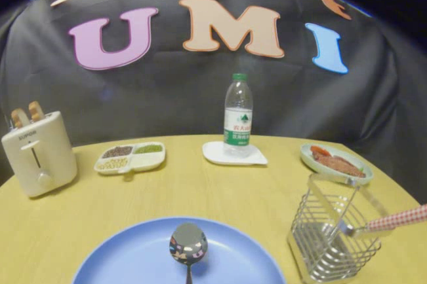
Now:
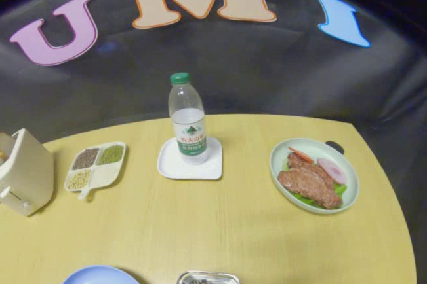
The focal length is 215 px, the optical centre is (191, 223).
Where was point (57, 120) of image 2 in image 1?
[77, 129]
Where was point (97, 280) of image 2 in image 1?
[152, 243]
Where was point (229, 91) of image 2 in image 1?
hidden
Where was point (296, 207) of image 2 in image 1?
[335, 183]
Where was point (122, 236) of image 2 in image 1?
[180, 204]
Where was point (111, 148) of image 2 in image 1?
[146, 146]
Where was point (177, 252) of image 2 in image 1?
[255, 213]
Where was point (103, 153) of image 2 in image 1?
[139, 148]
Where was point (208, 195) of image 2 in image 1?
[261, 175]
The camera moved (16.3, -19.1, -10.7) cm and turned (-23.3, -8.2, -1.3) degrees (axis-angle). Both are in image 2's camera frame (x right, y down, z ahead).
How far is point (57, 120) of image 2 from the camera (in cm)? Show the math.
Match in image 1: (77, 129)
Lens distortion: too large to triangulate
Depth: about 56.9 cm
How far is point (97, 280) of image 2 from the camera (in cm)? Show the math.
Match in image 1: (152, 243)
Lens distortion: too large to triangulate
Depth: about 35.2 cm
